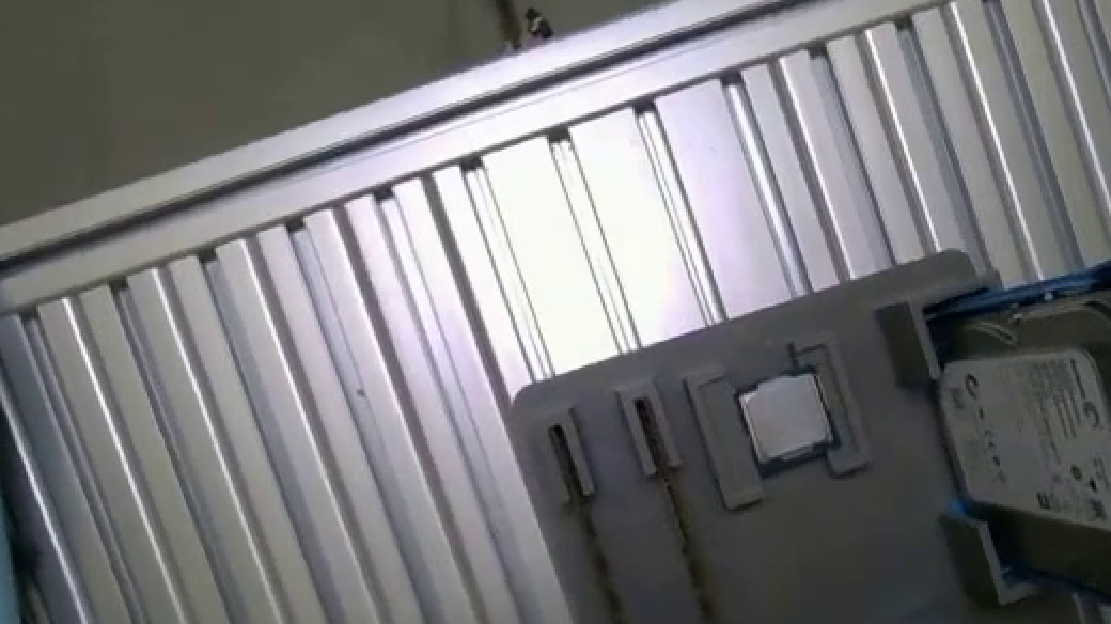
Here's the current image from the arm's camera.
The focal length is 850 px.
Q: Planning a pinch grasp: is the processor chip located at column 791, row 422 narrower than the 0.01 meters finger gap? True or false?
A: false
